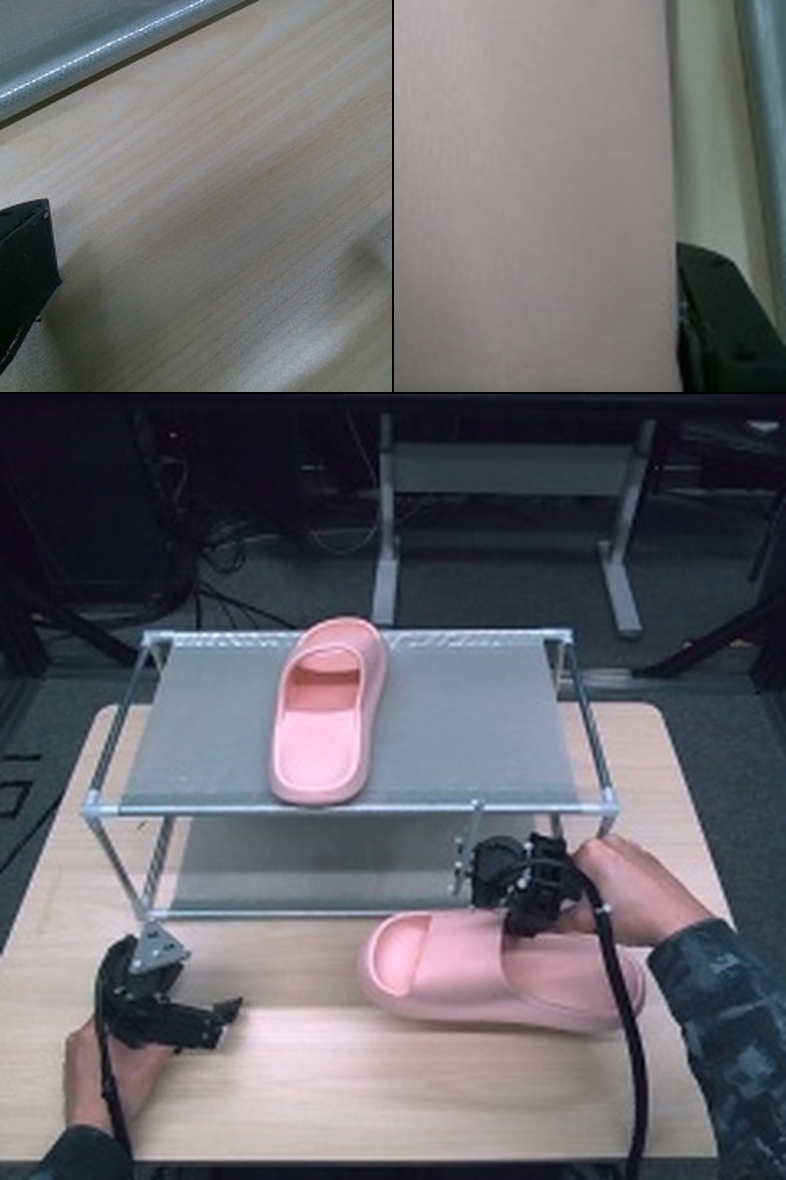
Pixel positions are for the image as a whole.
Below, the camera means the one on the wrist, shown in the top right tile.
Distance from the surface at column 468, row 25 to the surface at column 412, row 56? Answer: distance from the surface at column 412, row 56 to the surface at column 468, row 25 is roughly 0.6 cm
Now determine: the surface at column 746, row 104 or the surface at column 468, row 25, which is farther from the camera? Answer: Of the two, the surface at column 746, row 104 and the surface at column 468, row 25, the farther is the surface at column 746, row 104.
between the surface at column 412, row 56 and the surface at column 777, row 300 which is further from camera Answer: Of the surface at column 412, row 56 and the surface at column 777, row 300, the more remote from the camera is the surface at column 777, row 300.
The surface at column 767, row 18: less than 50 cm from camera? True or false? Answer: true
Please give distance of the surface at column 746, row 104 from the surface at column 777, row 300. Answer: In the real scene, the surface at column 746, row 104 and the surface at column 777, row 300 are separated by 5.7 cm, point to point.
Distance of the surface at column 725, row 74 from the lens? Answer: The surface at column 725, row 74 sits 20.8 cm from the camera.
What's the length of the vector from the surface at column 767, row 18 to the surface at column 450, row 87? Answer: The straight-line distance between the surface at column 767, row 18 and the surface at column 450, row 87 is 15.5 cm.
